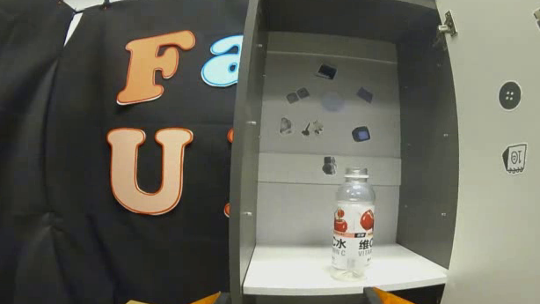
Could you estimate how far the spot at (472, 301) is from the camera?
around 28.3 centimeters
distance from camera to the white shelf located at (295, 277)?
around 41.7 centimeters
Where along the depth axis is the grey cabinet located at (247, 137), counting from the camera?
around 41.9 centimeters
